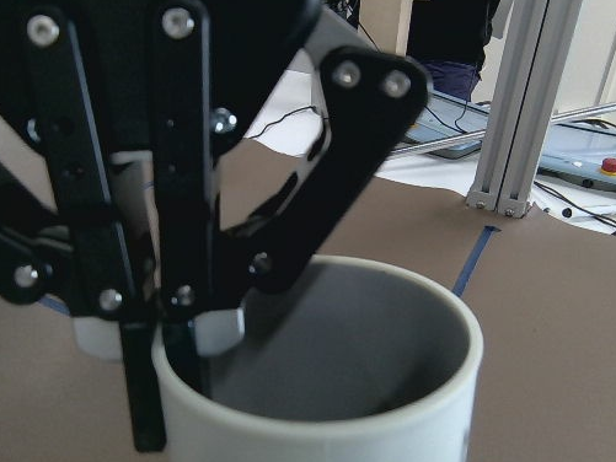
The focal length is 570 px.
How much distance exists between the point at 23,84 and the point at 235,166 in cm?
66.9

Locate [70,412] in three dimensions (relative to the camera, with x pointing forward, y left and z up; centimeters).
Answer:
(40.5, 17.2, -13.2)

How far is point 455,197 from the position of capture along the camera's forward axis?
2.325 ft

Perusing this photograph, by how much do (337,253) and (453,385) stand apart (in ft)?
1.600

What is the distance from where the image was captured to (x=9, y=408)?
0.405 meters

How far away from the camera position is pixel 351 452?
0.099m

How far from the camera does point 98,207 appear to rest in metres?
0.111

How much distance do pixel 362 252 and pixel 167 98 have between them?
0.506 m

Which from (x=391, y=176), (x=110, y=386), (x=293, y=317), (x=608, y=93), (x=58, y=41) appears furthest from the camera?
(x=608, y=93)

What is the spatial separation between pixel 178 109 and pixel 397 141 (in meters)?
0.044

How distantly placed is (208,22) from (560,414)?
0.423 m

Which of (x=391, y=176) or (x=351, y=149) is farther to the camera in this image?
(x=391, y=176)

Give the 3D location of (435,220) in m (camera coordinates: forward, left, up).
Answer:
(0.665, -0.148, 0.012)

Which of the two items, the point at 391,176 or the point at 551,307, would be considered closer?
the point at 551,307

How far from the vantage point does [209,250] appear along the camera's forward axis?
0.110 meters

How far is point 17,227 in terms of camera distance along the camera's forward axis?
124 millimetres

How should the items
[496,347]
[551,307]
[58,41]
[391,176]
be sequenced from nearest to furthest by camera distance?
[58,41] < [496,347] < [551,307] < [391,176]

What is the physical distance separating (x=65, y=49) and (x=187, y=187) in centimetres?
3.3

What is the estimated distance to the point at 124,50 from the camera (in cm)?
10.2

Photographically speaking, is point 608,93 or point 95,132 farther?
point 608,93

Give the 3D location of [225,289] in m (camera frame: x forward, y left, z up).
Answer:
(0.114, 0.017, -0.012)

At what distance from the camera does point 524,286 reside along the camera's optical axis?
56.3 cm

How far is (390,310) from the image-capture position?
5.81 inches
